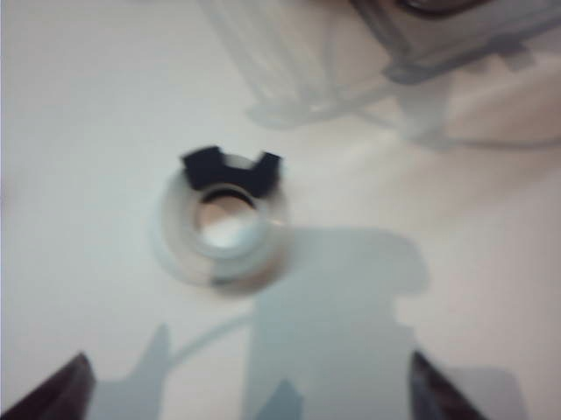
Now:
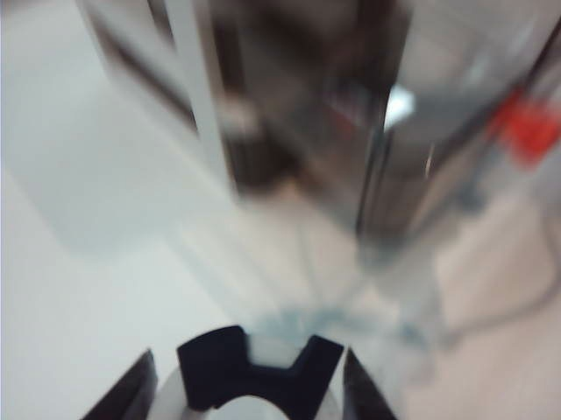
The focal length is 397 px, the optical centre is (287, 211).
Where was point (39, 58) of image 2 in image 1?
out of view
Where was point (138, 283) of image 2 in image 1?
[177, 61]
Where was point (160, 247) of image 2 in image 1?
[203, 36]
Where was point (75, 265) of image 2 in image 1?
[124, 31]
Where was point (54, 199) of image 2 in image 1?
out of view
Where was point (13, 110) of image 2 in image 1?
out of view
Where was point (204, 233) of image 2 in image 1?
[245, 34]
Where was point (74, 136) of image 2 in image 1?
out of view
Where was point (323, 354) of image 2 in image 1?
on the gripper
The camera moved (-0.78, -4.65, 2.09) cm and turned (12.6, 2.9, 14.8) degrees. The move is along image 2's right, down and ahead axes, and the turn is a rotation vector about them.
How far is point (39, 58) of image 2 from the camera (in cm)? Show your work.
Same point in image 1: out of view, so can't triangulate
Depth by eye ~ 26.2 cm
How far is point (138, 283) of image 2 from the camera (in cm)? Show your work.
Same point in image 1: (177, 61)
Lens distortion: small
With the camera's turn undone = (177, 61) rotated by (-12.6, -2.9, -14.8) degrees = (138, 186)
Parallax in y = 186 - 283 = -97 px
Pixels from centre = 186 - 211 = -25 px
Depth = (focal length * move down - pixels from centre * move ahead) / parallax = (397 * (-4.65) - (-25) * 2.09) / (-97) = (-1846.05 - (-52.25)) / (-97) = -1793.8 / (-97) = 18.5 cm
